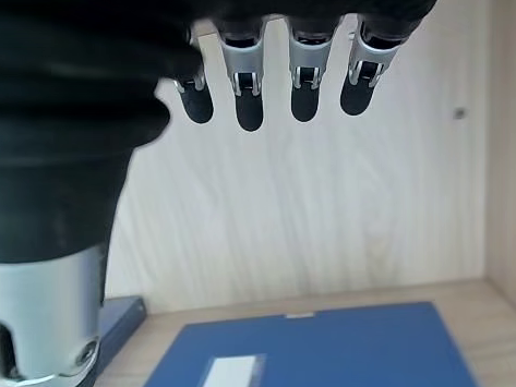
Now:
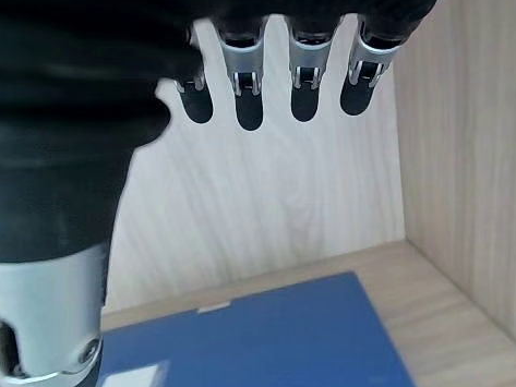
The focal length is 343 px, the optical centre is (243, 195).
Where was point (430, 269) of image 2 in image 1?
[510, 309]
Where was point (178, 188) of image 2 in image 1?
[272, 206]
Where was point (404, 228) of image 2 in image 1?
[484, 265]
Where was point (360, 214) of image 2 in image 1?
[441, 247]
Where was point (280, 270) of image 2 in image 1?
[357, 291]
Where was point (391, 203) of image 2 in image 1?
[473, 240]
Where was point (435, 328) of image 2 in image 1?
[513, 365]
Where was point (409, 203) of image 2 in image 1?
[493, 243]
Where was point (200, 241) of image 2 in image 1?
[285, 255]
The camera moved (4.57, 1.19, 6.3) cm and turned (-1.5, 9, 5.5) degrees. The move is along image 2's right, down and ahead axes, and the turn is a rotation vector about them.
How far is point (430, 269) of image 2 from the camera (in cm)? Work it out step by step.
Same point in image 1: (510, 309)
Lens distortion: small
Corrected for the turn = (510, 309) rotated by (1.5, -9, -5.5) degrees = (439, 267)
Parallax in x = 439 − 430 = 9 px, too small to triangulate
Depth ≈ 38.5 cm
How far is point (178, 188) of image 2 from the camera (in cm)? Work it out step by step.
Same point in image 1: (272, 206)
Lens distortion: small
Corrected for the turn = (272, 206) rotated by (1.5, -9, -5.5) degrees = (219, 197)
Parallax in x = 219 − 178 = 41 px
Pixels from centre = 219 − 243 = -24 px
Depth = (focal length × move right − pixels from centre × move ahead) / parallax = (343 × 4.57 − (-24) × 6.3) / 41 = (1567.51 − (-151.2)) / 41 = 1718.71 / 41 = 41.9 cm
